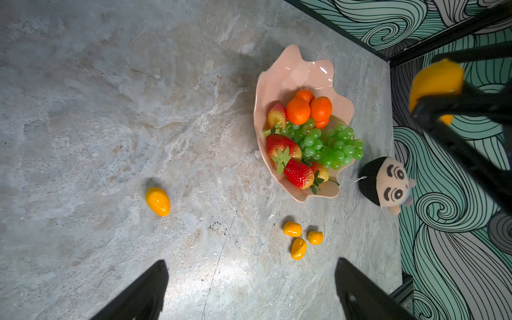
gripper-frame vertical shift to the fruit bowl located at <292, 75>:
0.075 metres up.
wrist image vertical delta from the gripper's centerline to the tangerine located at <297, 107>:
0.030 metres up.
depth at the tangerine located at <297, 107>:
0.308 metres.
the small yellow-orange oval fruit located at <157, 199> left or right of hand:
Left.
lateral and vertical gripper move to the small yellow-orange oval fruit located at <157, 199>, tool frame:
0.118 metres left; 0.050 metres down.
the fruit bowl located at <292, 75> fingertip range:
0.323 metres.
